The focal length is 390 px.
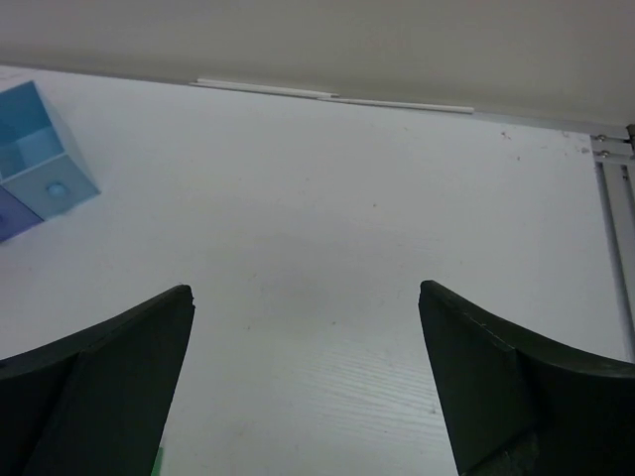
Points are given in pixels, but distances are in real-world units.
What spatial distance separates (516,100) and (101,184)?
1.851 ft

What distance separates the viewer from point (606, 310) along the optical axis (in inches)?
15.77

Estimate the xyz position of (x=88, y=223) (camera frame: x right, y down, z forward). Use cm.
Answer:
(-28.5, -2.1, 48.0)

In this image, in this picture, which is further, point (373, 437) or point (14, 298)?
point (14, 298)

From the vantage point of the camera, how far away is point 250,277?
1.428ft

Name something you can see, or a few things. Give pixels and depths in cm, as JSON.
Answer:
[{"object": "back wall", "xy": [299, 40], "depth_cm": 52.4}]

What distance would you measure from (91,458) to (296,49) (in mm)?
551

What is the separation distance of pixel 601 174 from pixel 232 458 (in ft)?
1.75

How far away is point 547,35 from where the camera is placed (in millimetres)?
445

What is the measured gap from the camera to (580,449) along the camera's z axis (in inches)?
2.40

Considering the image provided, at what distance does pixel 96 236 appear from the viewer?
47.0cm

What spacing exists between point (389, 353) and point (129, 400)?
32.0 centimetres

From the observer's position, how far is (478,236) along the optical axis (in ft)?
1.48

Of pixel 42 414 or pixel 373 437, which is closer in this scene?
pixel 42 414

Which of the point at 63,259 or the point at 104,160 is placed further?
the point at 104,160

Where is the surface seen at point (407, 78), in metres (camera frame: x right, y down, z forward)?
(0.121, -0.223, 0.537)

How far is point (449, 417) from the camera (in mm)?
116

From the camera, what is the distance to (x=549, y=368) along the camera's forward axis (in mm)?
68
